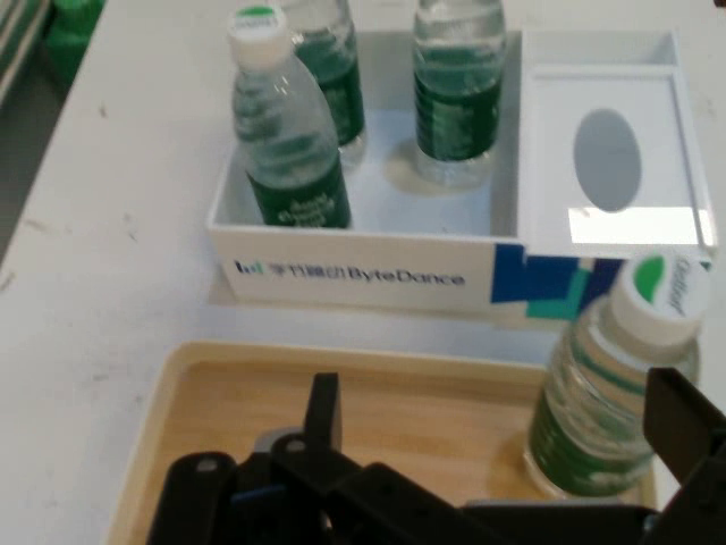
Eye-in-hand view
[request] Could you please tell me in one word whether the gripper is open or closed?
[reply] Open
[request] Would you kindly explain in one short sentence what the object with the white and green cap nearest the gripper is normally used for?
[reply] It is normally used for holding drinking water.
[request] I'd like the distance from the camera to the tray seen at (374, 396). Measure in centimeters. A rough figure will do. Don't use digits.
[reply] forty-three centimetres
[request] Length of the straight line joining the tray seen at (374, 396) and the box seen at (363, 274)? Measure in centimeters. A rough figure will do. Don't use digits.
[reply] eight centimetres
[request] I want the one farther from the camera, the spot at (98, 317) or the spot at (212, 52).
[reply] the spot at (212, 52)
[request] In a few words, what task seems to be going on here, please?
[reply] Moving bottles between containers
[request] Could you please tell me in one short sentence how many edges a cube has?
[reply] A cube has twelve edges.
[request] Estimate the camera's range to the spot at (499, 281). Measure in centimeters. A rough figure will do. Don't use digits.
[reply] forty-two centimetres
